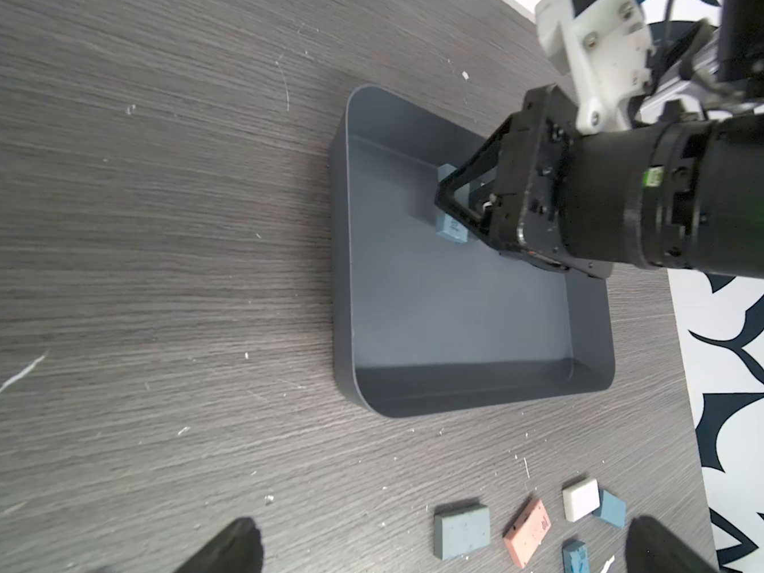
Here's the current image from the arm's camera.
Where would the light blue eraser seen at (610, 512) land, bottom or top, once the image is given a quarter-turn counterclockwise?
top
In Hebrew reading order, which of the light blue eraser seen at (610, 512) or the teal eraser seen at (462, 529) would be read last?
the teal eraser
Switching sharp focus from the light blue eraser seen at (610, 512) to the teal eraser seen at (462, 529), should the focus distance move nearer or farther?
nearer
